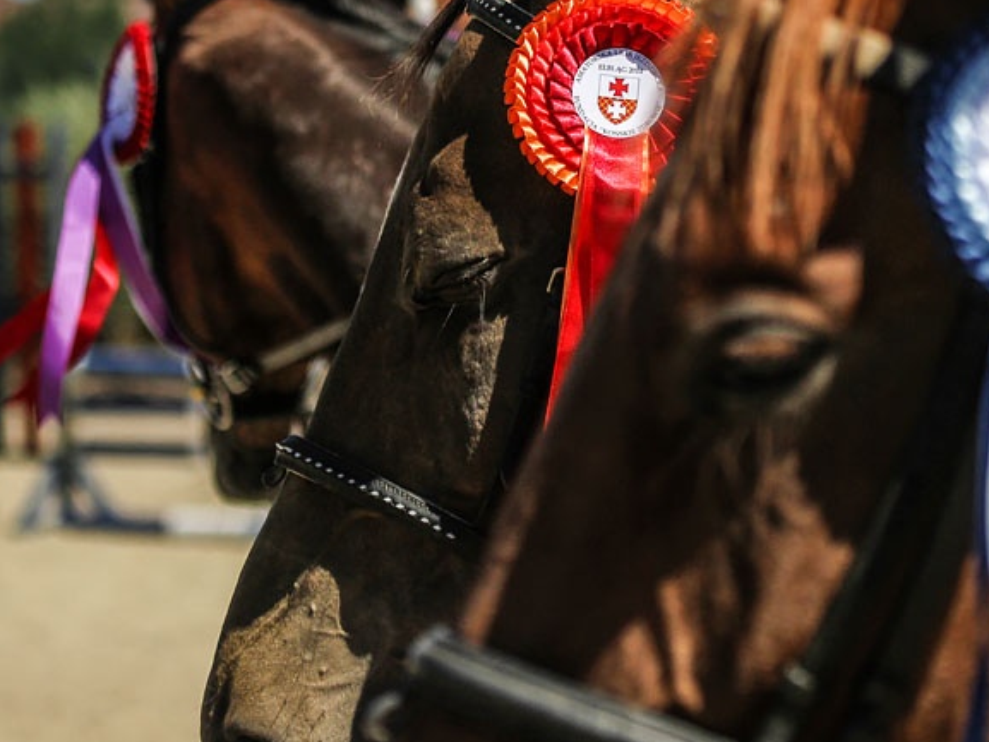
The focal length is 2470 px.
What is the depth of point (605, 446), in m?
1.027
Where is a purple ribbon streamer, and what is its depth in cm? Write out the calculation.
Location: (77, 257)
Endpoints: (60, 412), (108, 127)
Size in pixels = √((108 − 60)² + (412 − 127)²) = 289 px
Physical size ≈ 24.6 cm
Distance from the camera = focal length × physical size / size in pixels = 2470 × 24.6 / 289 = 210.2 cm
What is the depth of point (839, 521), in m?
1.019
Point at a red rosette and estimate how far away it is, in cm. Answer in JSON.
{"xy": [600, 124], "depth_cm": 136.7}
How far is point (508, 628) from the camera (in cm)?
103.4
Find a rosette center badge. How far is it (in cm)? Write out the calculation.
Location: (617, 93)
Endpoints: (573, 79), (662, 105)
Size in pixels = √((662 − 573)² + (105 − 79)²) = 93 px
Physical size ≈ 5.2 cm
Distance from the camera = focal length × physical size / size in pixels = 2470 × 5.2 / 93 = 138.1 cm
